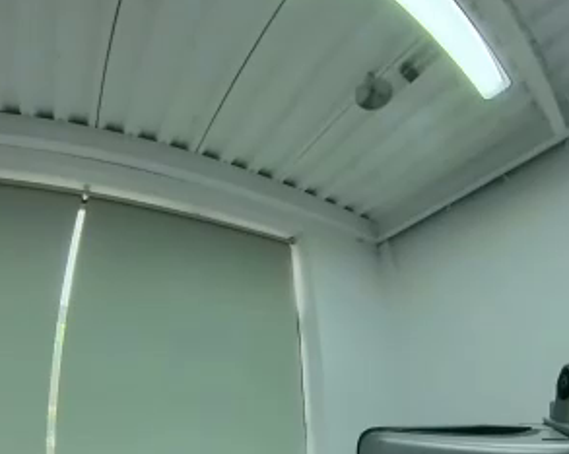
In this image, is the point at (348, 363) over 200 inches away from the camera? Nope
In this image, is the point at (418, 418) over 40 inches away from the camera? Yep
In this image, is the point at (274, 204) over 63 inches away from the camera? Yep
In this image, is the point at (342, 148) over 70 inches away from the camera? Yep
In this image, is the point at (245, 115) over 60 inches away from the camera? Yep
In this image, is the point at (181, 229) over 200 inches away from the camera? Nope
